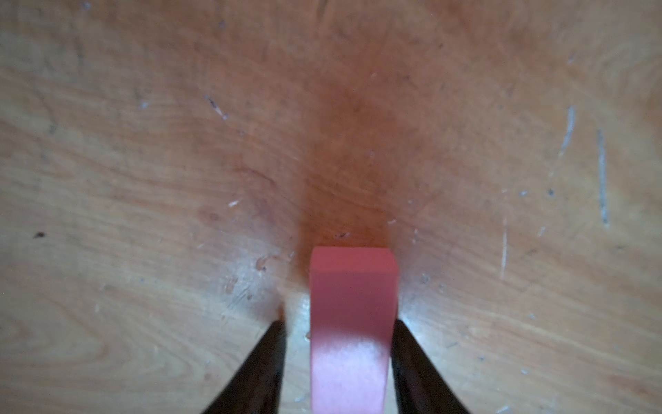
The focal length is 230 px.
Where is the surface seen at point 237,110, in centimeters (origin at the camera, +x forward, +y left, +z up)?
(7.7, 3.2, 2.8)

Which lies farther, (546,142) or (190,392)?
(190,392)

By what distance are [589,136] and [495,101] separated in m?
0.036

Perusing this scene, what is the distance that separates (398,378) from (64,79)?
0.135 meters

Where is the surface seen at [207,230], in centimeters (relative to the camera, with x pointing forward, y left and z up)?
(8.7, 4.8, -1.1)

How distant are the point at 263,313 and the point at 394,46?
10.5 cm

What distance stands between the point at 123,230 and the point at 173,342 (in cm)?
5.0

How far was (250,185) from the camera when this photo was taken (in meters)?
0.083

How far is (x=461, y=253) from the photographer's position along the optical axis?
91 millimetres

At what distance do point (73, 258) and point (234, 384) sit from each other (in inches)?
3.26

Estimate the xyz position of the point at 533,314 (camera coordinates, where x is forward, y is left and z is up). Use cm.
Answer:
(9.9, -8.5, -4.6)

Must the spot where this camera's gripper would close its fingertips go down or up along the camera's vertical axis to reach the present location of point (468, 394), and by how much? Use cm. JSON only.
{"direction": "down", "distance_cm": 3.6}

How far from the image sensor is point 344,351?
0.077 meters

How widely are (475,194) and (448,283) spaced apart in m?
0.035

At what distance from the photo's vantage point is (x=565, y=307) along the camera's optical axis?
0.098 meters

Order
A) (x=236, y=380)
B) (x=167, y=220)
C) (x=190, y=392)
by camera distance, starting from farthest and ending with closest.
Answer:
(x=190, y=392)
(x=167, y=220)
(x=236, y=380)

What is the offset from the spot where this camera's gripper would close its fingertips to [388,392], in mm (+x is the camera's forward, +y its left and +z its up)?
(13, -25, -33)

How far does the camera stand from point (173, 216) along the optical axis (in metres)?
0.086

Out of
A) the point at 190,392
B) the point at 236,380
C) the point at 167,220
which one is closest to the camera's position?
the point at 236,380

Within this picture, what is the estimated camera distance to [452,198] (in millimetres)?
85

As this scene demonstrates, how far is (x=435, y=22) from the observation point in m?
0.071

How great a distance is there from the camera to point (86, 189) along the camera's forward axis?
83 millimetres

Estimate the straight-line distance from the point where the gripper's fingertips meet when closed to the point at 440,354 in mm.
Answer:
50

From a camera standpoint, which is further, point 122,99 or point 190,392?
point 190,392

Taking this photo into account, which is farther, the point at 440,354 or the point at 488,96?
the point at 440,354

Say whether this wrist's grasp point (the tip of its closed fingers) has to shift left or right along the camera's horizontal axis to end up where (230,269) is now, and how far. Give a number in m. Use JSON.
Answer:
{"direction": "left", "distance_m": 0.041}

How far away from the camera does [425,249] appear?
0.090 metres
